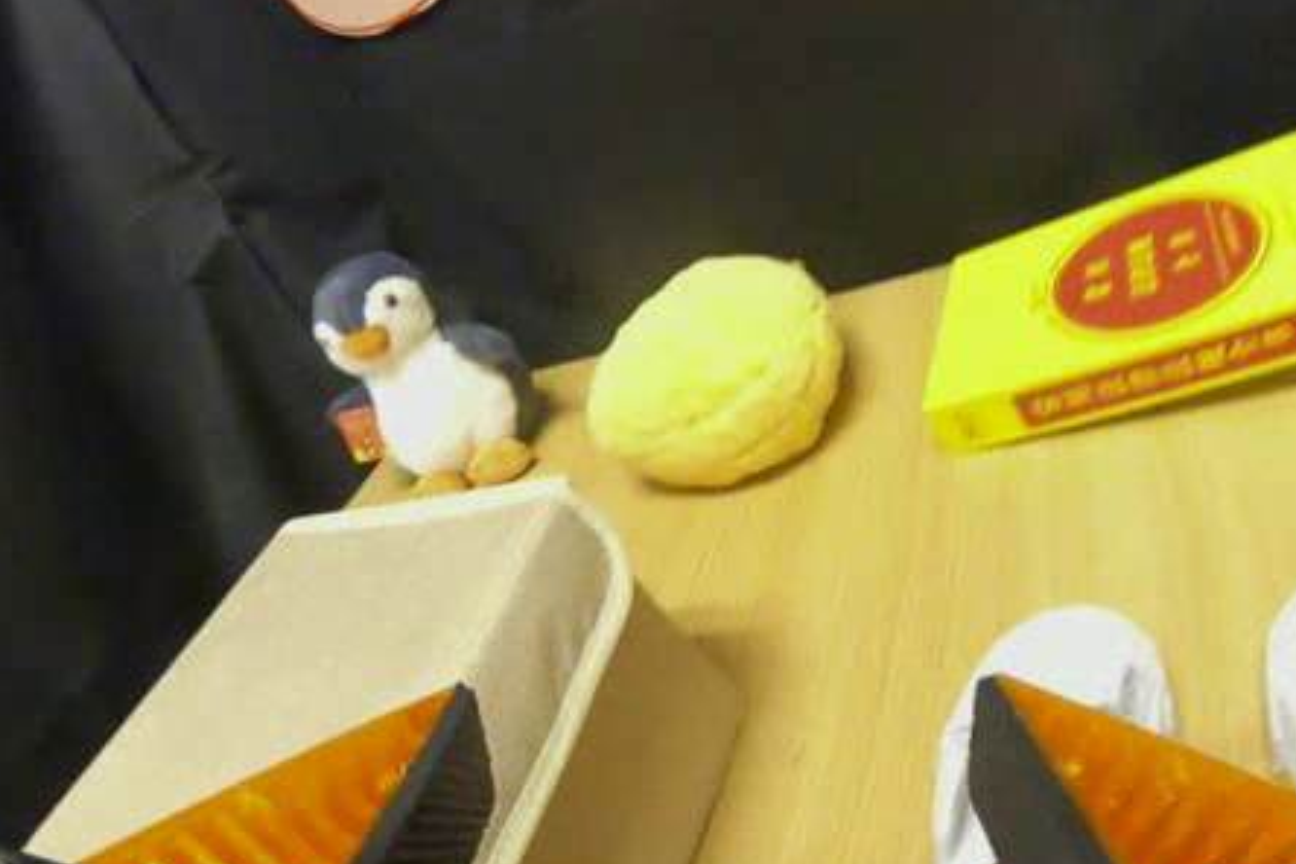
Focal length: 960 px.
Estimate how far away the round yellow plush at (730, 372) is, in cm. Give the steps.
Real span ≈ 14.5 cm
Opposite edges: (596, 372), (839, 372)
Span in pixels = 839 - 596 = 243 px
Distance from the camera = focal length × real span / span in pixels = 960 × 14.5 / 243 = 57.3 cm
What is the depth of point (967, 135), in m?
0.733
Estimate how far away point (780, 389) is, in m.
0.550
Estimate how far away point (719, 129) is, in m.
0.810
